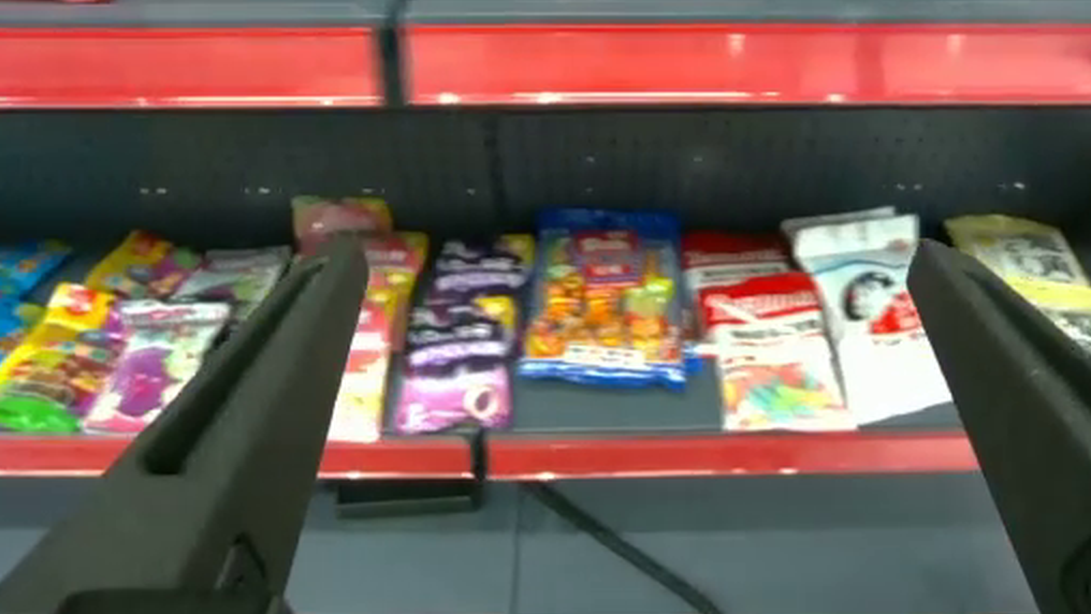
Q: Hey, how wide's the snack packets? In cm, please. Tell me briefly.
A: Maybe 15.2 cm.
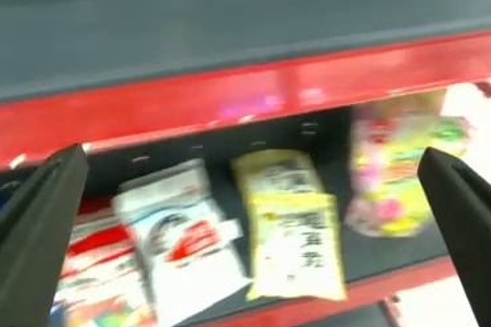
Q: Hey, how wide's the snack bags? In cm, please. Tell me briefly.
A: Maybe 13.3 cm.
